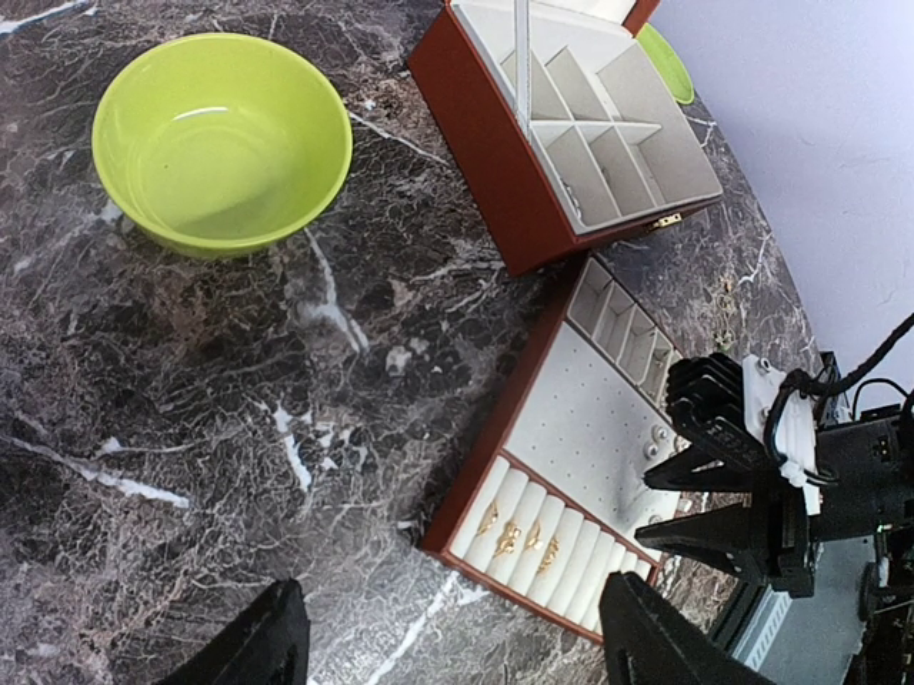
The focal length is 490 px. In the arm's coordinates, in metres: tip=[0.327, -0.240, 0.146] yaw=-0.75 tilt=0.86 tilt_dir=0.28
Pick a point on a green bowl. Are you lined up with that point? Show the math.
Green bowl: pixel (223, 134)
Spot straight below the gripper: (302, 540)
Offset right in the image ≈ -0.062 m
Offset up in the image ≈ 0.187 m
Image right, in the arm's axes = (cos(yaw), sin(yaw)) = (cos(-0.75), sin(-0.75)) = (0.732, -0.682)
Image up, in the arm's axes = (-sin(yaw), cos(yaw)) = (0.682, 0.732)
Move = offset right * image right + offset up * image up = -0.062 * (0.732, -0.682) + 0.187 * (0.682, 0.732) = (0.082, 0.179) m
Goal = tip + move = (0.327, -0.240) + (0.082, 0.179) = (0.409, -0.061) m
Distance to move = sqrt(0.082^2 + 0.179^2) = 0.197 m
Lined up (within 0.02 m)? 0.197 >= 0.02, so no
